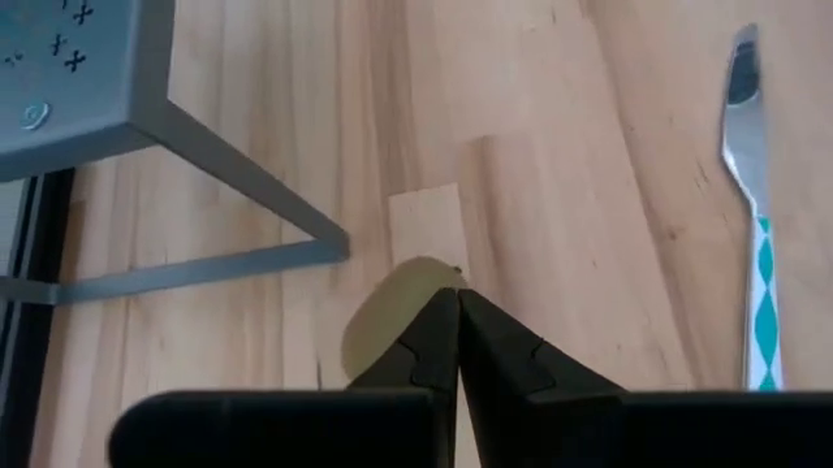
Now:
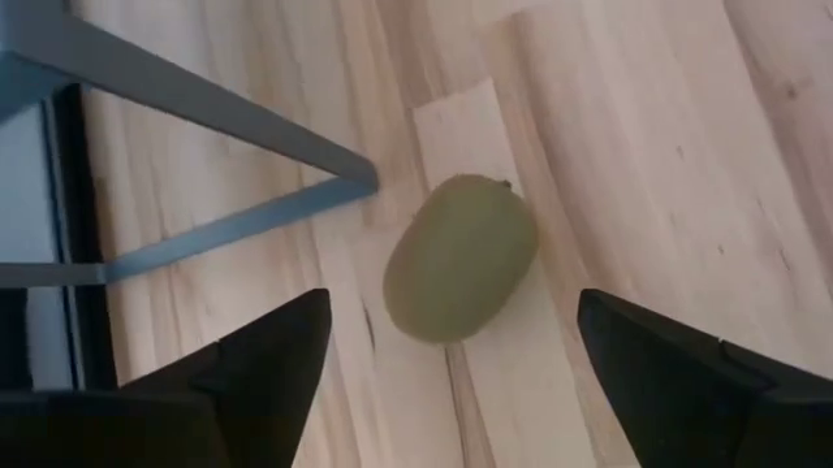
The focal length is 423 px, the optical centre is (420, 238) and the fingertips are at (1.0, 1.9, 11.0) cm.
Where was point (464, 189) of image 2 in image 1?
[422, 269]
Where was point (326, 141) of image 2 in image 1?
[310, 207]
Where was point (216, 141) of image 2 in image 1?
[208, 186]
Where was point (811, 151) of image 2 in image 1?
[683, 280]
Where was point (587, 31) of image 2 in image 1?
[535, 162]
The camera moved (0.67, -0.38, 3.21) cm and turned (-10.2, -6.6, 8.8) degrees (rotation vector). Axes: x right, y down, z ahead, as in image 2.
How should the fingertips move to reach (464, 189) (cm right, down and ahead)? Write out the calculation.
Same point in image 1: (422, 269)
Lens distortion: small
Without the rotation = (422, 269) rotated by (10.2, 6.6, -8.8) degrees = (470, 189)
Disparity in x = 470 - 464 = 6 px, too small to triangulate
Estimated depth ≈ 16.1 cm
Right of the camera = (x - centre x) · depth / focal length = (464 - 420) · 16.1 / 423 = 1.7 cm
Down from the camera = (y - centre y) · depth / focal length = (189 - 238) · 16.1 / 423 = -1.9 cm
Offset = (right, down, depth) - fingertips = (1.7, -1.9, 16.1) - (1.0, 1.9, 11.0) = (0.7, -3.8, 5.1) cm
Would closing now pinch that exact spot? no
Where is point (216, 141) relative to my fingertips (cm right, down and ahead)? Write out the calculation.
Same point in image 1: (208, 186)
Lens distortion: small
Without the rotation = (208, 186) rotated by (10.2, 6.6, -8.8) degrees = (249, 141)
Disparity in x = 249 - 216 = 33 px
Pixels from centre = 249 - 420 = -171 px
Depth = (focal length · move right - pixels from centre · move ahead) / disparity = (423 · 0.67 - (-171) · 3.21) / 33 = (283.41 - (-548.91)) / 33 = 832.32 / 33 = 25.2 cm
Right of the camera = (x - centre x) · depth / focal length = (216 - 420) · 25.2 / 423 = -12.2 cm
Down from the camera = (y - centre y) · depth / focal length = (141 - 238) · 25.2 / 423 = -5.8 cm
Offset = (right, down, depth) - fingertips = (-12.2, -5.8, 25.2) - (1.0, 1.9, 11.0) = (-13.2, -7.7, 14.2) cm
Would closing now pinch that exact spot? no
